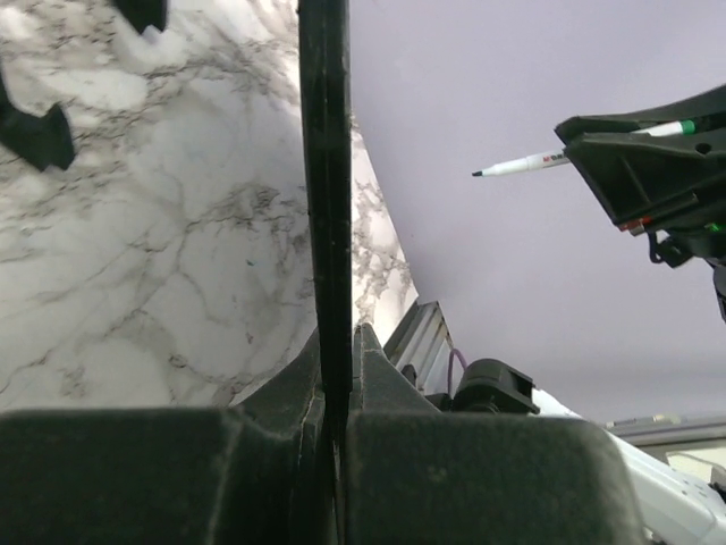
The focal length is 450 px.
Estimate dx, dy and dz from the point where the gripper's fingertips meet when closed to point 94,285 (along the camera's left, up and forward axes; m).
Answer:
(0.134, 0.015, 0.079)

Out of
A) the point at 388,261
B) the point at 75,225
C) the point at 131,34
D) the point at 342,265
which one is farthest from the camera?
the point at 388,261

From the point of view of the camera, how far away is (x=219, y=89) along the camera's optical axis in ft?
1.223

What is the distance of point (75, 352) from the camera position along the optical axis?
0.210 meters

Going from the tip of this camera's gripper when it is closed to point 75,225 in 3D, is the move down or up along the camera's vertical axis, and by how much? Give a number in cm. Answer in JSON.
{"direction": "up", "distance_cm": 4.6}

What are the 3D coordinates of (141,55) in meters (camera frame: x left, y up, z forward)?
(0.153, 0.152, 0.300)

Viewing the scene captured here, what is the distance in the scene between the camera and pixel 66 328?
0.686ft

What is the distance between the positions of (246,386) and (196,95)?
225mm

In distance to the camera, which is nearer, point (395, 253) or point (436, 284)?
point (395, 253)

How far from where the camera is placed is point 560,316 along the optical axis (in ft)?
2.332

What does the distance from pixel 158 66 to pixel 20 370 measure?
0.226 m

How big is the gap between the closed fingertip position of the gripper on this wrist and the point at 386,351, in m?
0.406

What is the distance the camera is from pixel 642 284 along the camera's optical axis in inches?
25.67

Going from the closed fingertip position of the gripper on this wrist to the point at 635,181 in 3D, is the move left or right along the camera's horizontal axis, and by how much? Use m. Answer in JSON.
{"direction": "right", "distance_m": 0.180}

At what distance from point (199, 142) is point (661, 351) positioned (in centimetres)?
70.3

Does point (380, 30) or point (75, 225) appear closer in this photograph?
point (75, 225)

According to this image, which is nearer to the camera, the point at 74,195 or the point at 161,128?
the point at 74,195

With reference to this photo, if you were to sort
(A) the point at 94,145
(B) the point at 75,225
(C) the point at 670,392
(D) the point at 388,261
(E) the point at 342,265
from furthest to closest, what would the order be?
1. (C) the point at 670,392
2. (D) the point at 388,261
3. (A) the point at 94,145
4. (B) the point at 75,225
5. (E) the point at 342,265

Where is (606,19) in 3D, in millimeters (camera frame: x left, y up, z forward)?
(-315, 338, 576)

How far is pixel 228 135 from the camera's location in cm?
36.8

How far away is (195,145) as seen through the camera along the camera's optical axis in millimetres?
327

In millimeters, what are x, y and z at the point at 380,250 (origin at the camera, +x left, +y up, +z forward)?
(-20, 38, 617)

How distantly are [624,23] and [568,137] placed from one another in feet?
1.424

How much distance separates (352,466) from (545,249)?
28.15 inches

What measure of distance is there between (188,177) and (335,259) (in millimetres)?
277

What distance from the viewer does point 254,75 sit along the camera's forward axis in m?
0.433

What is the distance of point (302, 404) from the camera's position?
81mm
